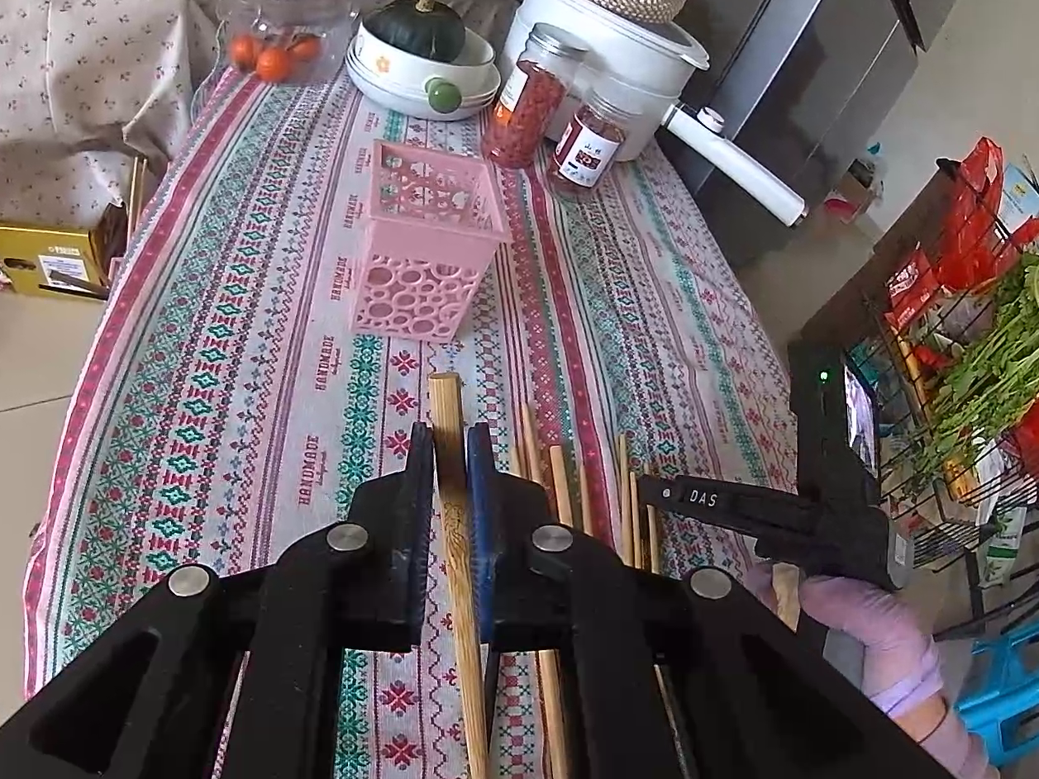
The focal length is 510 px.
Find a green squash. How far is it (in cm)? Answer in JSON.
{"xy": [423, 26], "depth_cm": 47.6}
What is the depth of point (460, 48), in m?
0.516
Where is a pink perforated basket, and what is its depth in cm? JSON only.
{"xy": [437, 228], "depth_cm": 27.0}
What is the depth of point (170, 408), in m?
0.255
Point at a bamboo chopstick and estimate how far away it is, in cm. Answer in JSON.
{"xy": [446, 388], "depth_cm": 12.9}
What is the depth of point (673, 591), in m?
0.069
